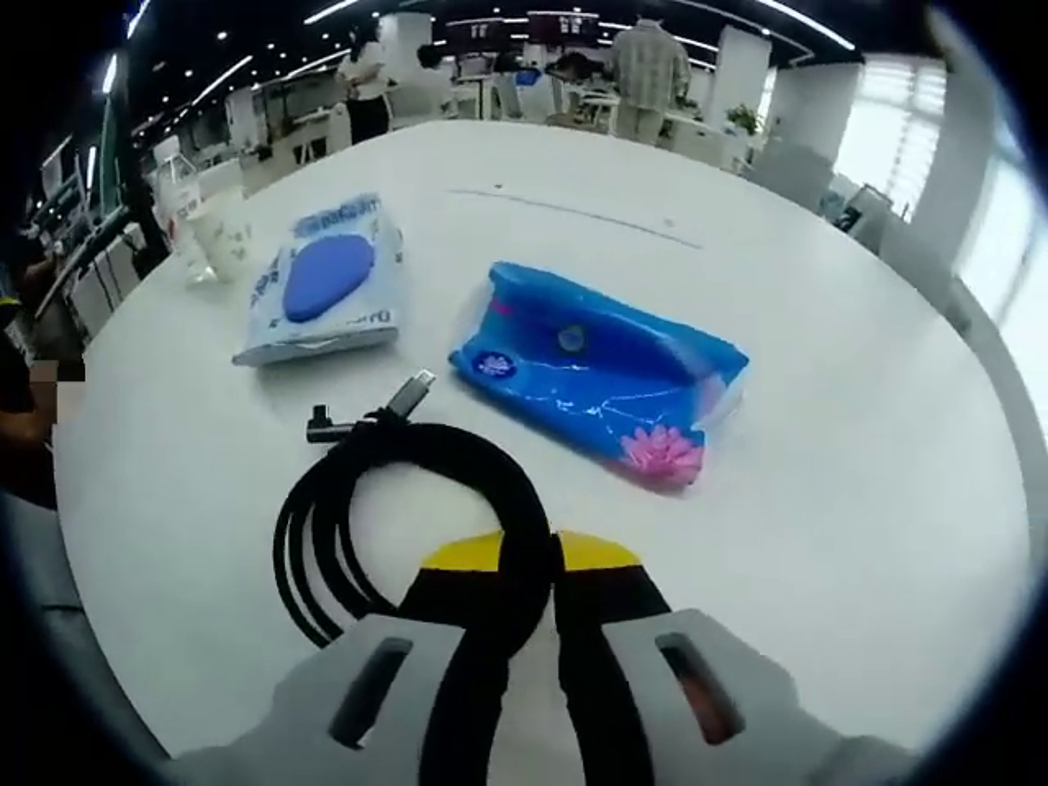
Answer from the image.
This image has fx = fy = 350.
Gust hitting the blue floral tissue pack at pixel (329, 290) on its centre-facing side: would it move left or right in the photo? Left
Where should a robot be, right or left of the blue floral tissue pack, to push it away from the side edge of the picture it's nearest? Left
